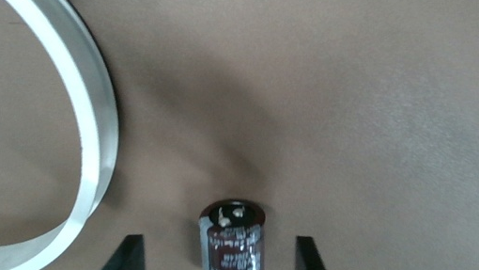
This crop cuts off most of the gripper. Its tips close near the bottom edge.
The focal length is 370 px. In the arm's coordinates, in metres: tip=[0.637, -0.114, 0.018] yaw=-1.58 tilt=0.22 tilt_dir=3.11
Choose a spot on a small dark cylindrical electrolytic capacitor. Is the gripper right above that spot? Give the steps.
Small dark cylindrical electrolytic capacitor: at (232, 256)
Going straight down, the gripper lands at: (218, 264)
Gap right in the image ≈ 0.007 m
Gap up in the image ≈ 0.006 m
Image right, in the arm's axes = (cos(yaw), sin(yaw)) = (cos(-1.58), sin(-1.58)) = (-0.009, -1.000)
Image up, in the arm's axes = (-sin(yaw), cos(yaw)) = (1.000, -0.009)
Move = gap right × image right + gap up × image up = 0.007 × (-0.009, -1.000) + 0.006 × (1.000, -0.009) = (0.006, -0.007) m
Target = tip + move = (0.637, -0.114) + (0.006, -0.007) = (0.643, -0.121) m
Distance to move = √(0.006² + (-0.007)²) = 0.009 m
Lined up (within 0.02 m)? 0.009 < 0.02, so yes
